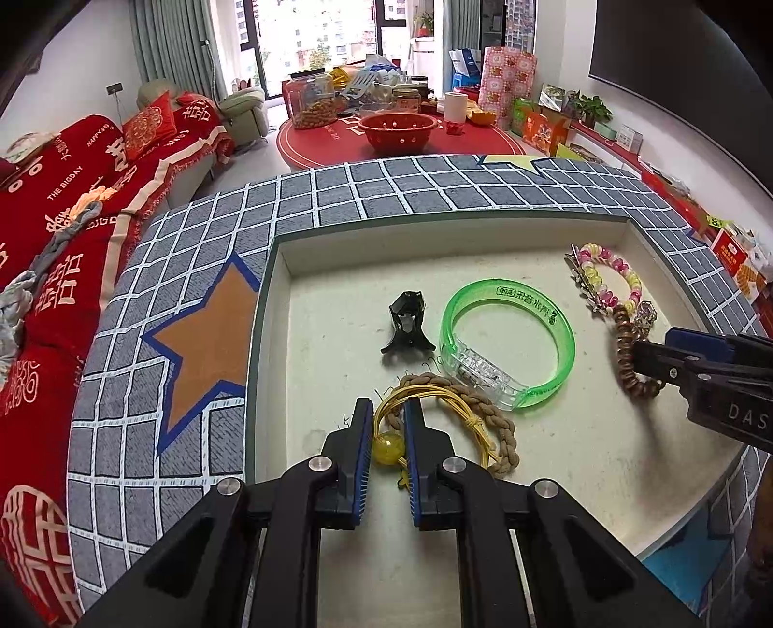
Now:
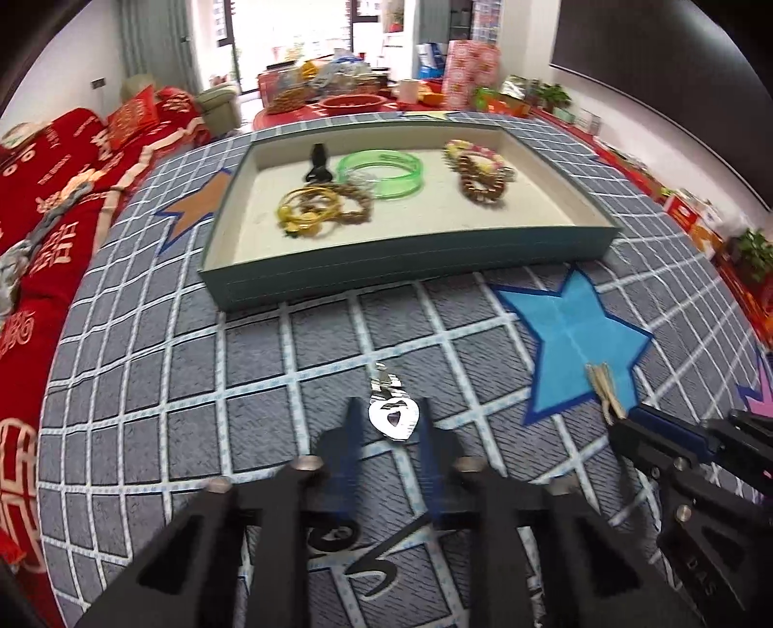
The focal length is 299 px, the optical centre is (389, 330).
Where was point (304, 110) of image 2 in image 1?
[337, 126]
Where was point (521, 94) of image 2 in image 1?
[558, 106]
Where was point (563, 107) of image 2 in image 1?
[604, 121]
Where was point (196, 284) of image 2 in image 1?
hidden
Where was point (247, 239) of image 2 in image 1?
hidden
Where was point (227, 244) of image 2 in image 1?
hidden
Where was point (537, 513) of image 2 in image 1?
on the gripper
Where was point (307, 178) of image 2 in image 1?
[385, 349]
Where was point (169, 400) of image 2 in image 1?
out of view
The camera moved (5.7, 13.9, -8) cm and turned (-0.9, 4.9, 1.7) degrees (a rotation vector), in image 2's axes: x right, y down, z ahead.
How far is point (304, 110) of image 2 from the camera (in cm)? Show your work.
Match in image 1: (337, 126)
Lens distortion: too large to triangulate
Estimated depth ≈ 83.2 cm
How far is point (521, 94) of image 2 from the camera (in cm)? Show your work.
Match in image 1: (558, 106)
Lens distortion: too large to triangulate
Estimated depth ≈ 175.6 cm
